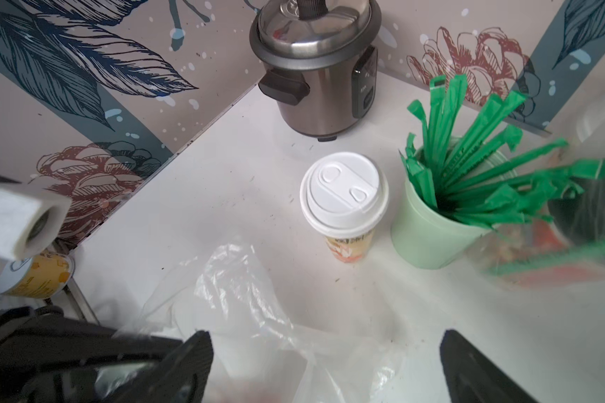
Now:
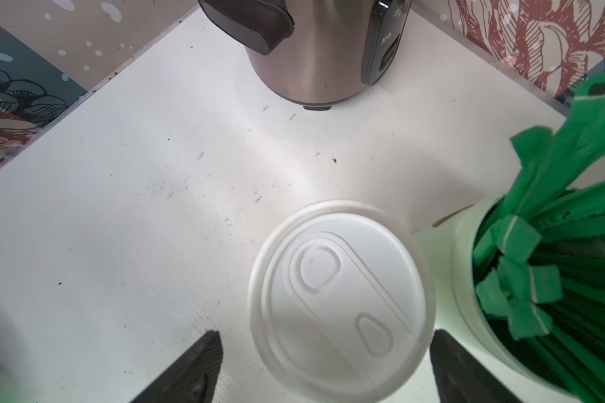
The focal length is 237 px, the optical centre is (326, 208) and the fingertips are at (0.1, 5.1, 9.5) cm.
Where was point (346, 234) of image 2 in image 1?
[342, 160]
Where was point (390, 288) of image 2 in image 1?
[364, 176]
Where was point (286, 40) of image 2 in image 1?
[305, 97]
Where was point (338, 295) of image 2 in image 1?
[340, 182]
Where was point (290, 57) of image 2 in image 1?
[308, 108]
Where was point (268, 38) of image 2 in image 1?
[296, 96]
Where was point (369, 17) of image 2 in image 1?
[351, 79]
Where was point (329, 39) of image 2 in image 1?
[330, 94]
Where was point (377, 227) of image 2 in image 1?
[356, 155]
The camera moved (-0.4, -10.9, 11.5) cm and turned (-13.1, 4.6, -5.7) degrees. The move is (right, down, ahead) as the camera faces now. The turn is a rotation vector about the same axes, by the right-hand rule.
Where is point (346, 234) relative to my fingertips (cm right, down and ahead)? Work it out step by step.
Same point in image 1: (342, 160)
Lens distortion: small, but non-square pixels can throw off triangulation
Estimated depth: about 10.9 cm
Right of the camera = (x - centre x) * depth / focal length = (346 - 326) * 10.9 / 237 = 0.9 cm
Down from the camera = (y - centre y) * depth / focal length = (234 - 208) * 10.9 / 237 = 1.2 cm
From the fingertips = (right, down, depth) - fingertips = (0.9, 1.2, 10.9) - (0.1, 5.1, 9.5) = (0.8, -3.9, 1.4) cm
Between the fingers? no
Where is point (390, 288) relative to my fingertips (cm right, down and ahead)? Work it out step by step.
Same point in image 1: (364, 176)
Lens distortion: small
With the camera's turn undone = (364, 176) rotated by (13.1, -4.6, 5.7) degrees = (352, 122)
Parallax in y = 122 - 288 = -166 px
Pixels from centre = 122 - 208 = -86 px
Depth = (focal length * move down - pixels from centre * move ahead) / parallax = (237 * (-10.9) - (-86) * 11.5) / (-166) = (-2583.3 - (-989)) / (-166) = -1594.3 / (-166) = 9.6 cm
Right of the camera = (x - centre x) * depth / focal length = (390 - 326) * 9.6 / 237 = 2.6 cm
Down from the camera = (y - centre y) * depth / focal length = (288 - 208) * 9.6 / 237 = 3.2 cm
From the fingertips = (right, down, depth) - fingertips = (2.6, 3.2, 9.6) - (0.1, 5.1, 9.5) = (2.5, -1.9, 0.1) cm
Between the fingers? maybe
